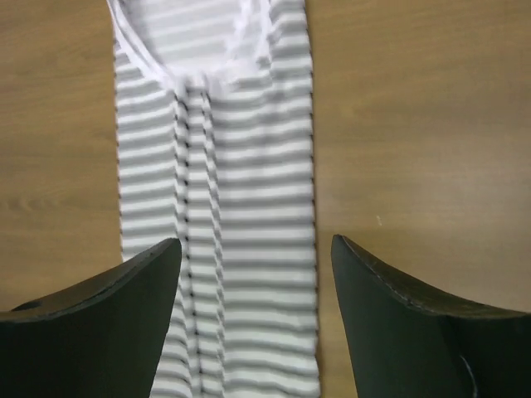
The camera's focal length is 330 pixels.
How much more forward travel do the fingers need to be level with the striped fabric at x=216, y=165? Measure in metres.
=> Estimated 0.141 m.
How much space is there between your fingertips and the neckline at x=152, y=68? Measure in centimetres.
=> approx 26.0 cm
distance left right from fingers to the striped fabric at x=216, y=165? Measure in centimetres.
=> About 4.1 cm left.
